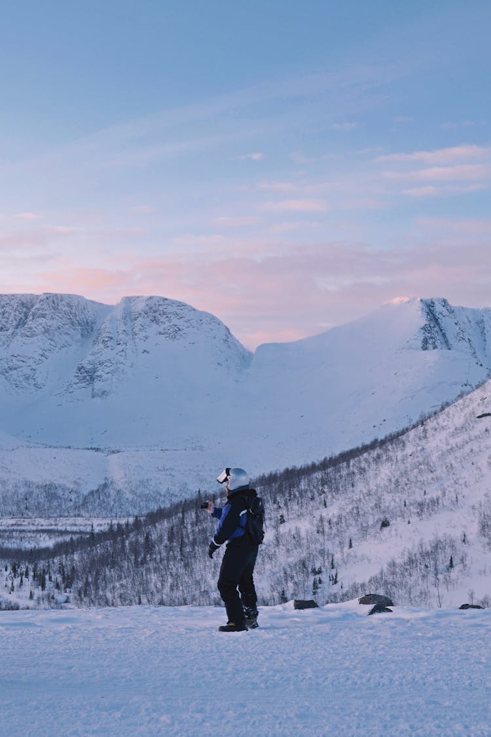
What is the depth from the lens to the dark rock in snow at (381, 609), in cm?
1051.6
